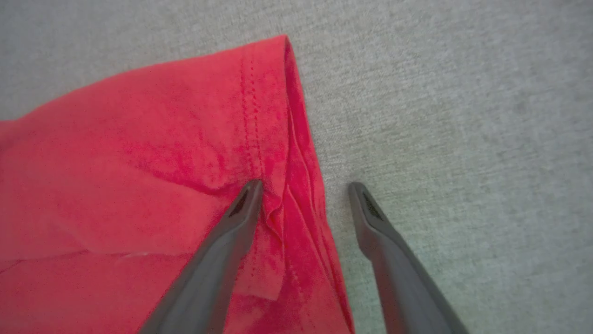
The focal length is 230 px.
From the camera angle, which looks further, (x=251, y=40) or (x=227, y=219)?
(x=251, y=40)

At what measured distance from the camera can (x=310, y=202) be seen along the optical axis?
9.8cm

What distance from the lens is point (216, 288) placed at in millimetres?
63

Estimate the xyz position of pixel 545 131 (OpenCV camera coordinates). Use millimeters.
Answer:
(92, -13, 81)

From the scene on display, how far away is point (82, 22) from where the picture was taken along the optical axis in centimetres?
12.8

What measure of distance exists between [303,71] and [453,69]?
5.8cm

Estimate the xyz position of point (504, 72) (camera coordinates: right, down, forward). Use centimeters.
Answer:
(7.8, -3.6, 8.4)

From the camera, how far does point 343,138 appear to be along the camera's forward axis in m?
0.09

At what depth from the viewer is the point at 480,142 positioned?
0.09 m

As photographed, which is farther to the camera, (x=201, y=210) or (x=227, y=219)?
(x=201, y=210)

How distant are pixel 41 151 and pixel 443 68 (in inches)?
7.88

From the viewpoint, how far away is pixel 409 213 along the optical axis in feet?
0.29

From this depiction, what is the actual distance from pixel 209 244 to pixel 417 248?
77 millimetres

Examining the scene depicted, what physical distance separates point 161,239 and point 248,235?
0.155 feet

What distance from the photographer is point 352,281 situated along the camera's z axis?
3.80 inches

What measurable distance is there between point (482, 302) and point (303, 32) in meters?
0.13

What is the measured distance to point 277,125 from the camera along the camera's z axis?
0.320ft

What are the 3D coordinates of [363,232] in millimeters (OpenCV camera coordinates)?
(24, 23, 82)

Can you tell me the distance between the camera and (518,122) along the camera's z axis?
0.272 ft

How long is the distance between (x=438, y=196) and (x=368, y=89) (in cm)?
5.0
